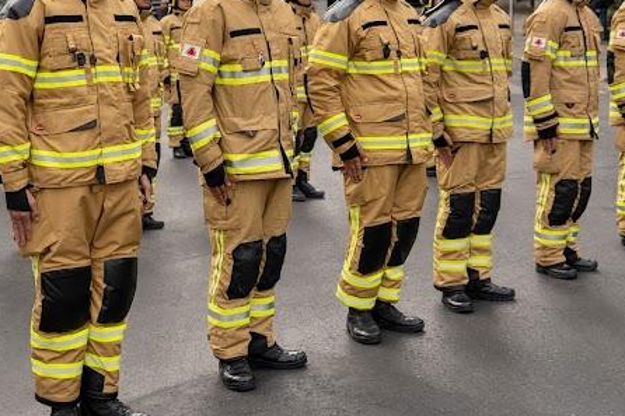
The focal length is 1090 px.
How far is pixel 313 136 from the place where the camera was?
11.7 metres

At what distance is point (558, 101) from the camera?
7872 millimetres

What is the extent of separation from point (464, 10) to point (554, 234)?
6.00 feet

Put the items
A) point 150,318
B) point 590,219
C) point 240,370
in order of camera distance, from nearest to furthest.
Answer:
1. point 240,370
2. point 150,318
3. point 590,219

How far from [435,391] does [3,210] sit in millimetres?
6183

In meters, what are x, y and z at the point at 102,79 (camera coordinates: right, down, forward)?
(-0.95, -0.58, 4.87)

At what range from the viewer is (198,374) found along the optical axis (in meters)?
5.92

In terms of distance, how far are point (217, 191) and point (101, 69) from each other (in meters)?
1.01

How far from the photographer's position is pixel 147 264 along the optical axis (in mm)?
8487

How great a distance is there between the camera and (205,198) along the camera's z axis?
5.71 meters

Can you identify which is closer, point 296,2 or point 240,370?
point 240,370

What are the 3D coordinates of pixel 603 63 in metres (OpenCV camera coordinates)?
(6.40, -3.19, 24.44)

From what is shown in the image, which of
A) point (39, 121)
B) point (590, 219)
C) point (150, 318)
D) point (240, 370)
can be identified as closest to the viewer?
point (39, 121)

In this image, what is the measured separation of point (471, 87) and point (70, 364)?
11.3 ft

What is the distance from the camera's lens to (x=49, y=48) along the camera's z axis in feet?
15.6

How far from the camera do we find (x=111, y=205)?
489 centimetres

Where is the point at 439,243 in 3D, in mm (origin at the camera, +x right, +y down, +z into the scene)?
(837, 231, 7309)

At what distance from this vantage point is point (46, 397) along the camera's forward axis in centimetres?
493

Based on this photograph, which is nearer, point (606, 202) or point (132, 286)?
point (132, 286)

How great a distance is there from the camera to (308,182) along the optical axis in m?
11.7

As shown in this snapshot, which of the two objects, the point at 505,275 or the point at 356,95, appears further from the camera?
the point at 505,275

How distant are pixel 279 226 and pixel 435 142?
1842 millimetres

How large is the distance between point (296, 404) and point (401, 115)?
1824 millimetres
